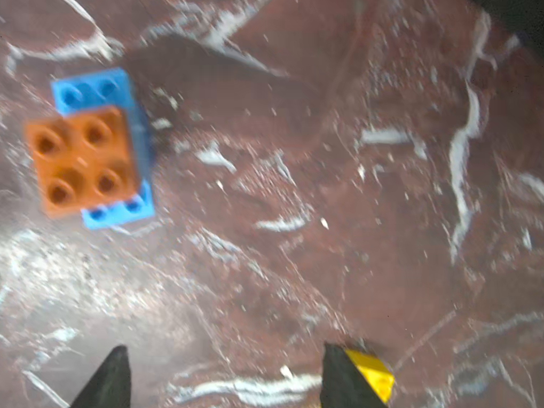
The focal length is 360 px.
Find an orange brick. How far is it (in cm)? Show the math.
Location: (82, 153)
Edge pixels: (35, 171), (132, 149)
Apparent size = sqrt((132 - 35)^2 + (171 - 149)^2) = 99 px
Physical size ≈ 3.3 cm
Distance from the camera = focal length * physical size / apparent size = 360 * 3.3 / 99 = 12.0 cm
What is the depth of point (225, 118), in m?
0.226
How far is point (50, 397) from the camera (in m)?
0.231
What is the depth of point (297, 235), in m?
0.240
